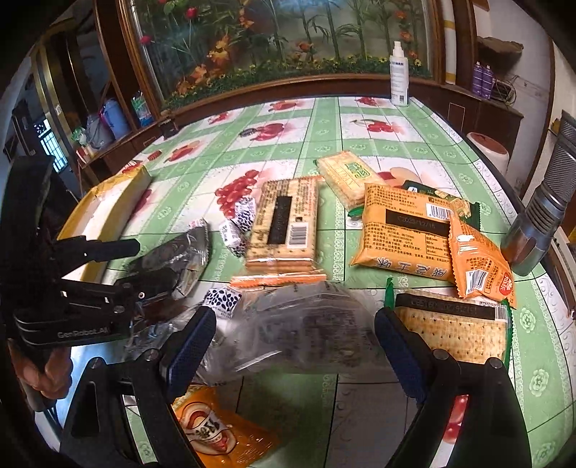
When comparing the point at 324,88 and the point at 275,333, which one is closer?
the point at 275,333

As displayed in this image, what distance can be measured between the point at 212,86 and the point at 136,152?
708 mm

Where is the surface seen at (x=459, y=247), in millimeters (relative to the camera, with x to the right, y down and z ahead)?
(119, 0, 128)

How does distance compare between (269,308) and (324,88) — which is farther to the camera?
(324,88)

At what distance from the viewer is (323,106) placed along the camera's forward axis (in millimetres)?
441

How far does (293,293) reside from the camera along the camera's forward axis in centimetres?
11.7

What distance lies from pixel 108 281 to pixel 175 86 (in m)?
1.477

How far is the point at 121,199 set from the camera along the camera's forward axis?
0.261 meters

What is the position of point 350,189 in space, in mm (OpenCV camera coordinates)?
(53, -54, 198)

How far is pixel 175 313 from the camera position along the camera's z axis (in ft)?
0.541

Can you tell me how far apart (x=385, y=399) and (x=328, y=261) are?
0.367 feet

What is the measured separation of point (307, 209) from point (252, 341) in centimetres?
12.3

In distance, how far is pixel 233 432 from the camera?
0.089 m

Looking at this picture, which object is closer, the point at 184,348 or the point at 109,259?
the point at 184,348

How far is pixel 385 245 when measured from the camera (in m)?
0.143

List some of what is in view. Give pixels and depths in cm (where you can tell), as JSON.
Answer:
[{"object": "biscuit pack", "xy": [453, 331], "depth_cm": 10.2}, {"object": "orange sachet", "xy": [219, 432]}, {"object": "clear bag", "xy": [306, 324]}]

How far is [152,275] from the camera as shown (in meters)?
0.143

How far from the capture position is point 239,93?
1.009m
